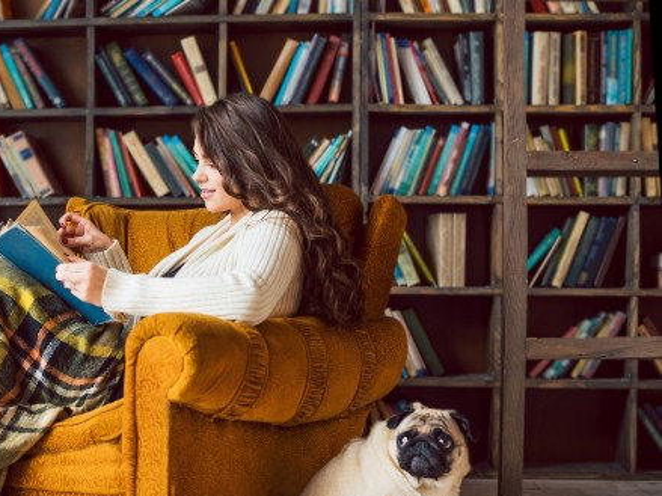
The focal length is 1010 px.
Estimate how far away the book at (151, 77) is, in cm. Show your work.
Edges: (127, 49), (174, 106)
Actual size ≈ 25.1 cm
Size in pixels = √((174 − 127)² + (106 − 49)²) = 74 px
Distance = focal length × actual size / size in pixels = 1010 × 25.1 / 74 = 342.6 cm
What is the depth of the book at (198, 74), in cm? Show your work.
Edges: (186, 37), (212, 103)
Actual size ≈ 24.1 cm
Size in pixels = √((212 − 186)² + (103 − 37)²) = 71 px
Distance = focal length × actual size / size in pixels = 1010 × 24.1 / 71 = 342.8 cm
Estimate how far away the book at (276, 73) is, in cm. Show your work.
Edges: (294, 39), (264, 99)
Actual size ≈ 22.5 cm
Size in pixels = √((294 − 264)² + (99 − 39)²) = 67 px
Distance = focal length × actual size / size in pixels = 1010 × 22.5 / 67 = 339.2 cm
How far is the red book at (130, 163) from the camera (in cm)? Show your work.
Edges: (121, 135), (140, 198)
Actual size ≈ 22.3 cm
Size in pixels = √((140 − 121)² + (198 − 135)²) = 66 px
Distance = focal length × actual size / size in pixels = 1010 × 22.3 / 66 = 341.3 cm
